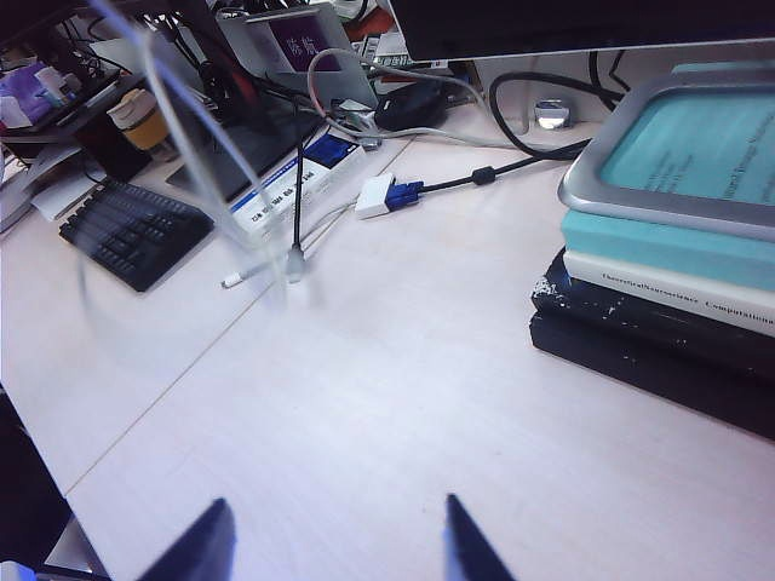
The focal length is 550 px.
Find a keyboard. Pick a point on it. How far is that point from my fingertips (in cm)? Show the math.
Where the fingertips would meet: pixel (343, 503), depth ≈ 9.6 cm
Keyboard: pixel (136, 230), depth ≈ 78.7 cm
Ahead = object depth - fingertip depth = 78.7 - 9.6 = 69.1 cm
Right of the fingertips ≈ -35.8 cm
Down from the fingertips ≈ -12.0 cm
Total distance = √(ahead² + right² + down²) = √(69.1² + (-35.8)² + (-12.0)²) = 78.7 cm
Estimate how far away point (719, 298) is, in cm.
30.5
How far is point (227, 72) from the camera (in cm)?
83.2
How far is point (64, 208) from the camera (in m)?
1.08
